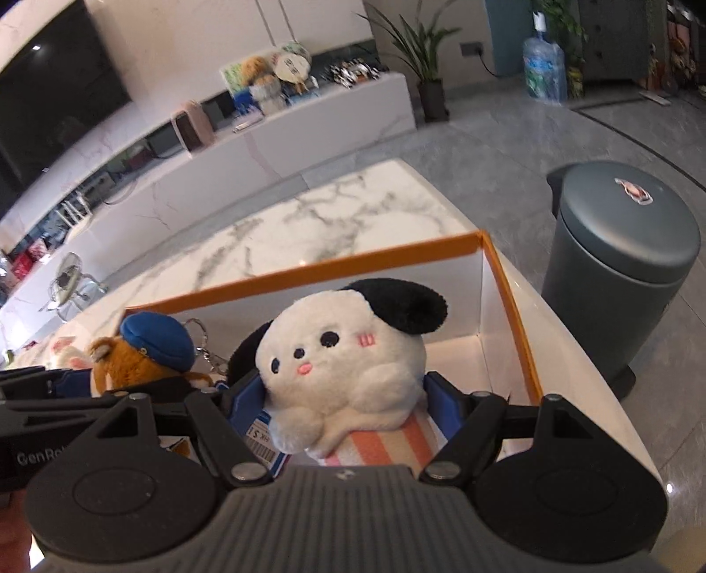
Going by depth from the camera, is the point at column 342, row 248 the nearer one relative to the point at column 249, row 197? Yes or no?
Yes
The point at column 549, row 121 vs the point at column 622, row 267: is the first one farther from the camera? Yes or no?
Yes
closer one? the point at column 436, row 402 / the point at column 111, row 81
The point at column 436, row 402
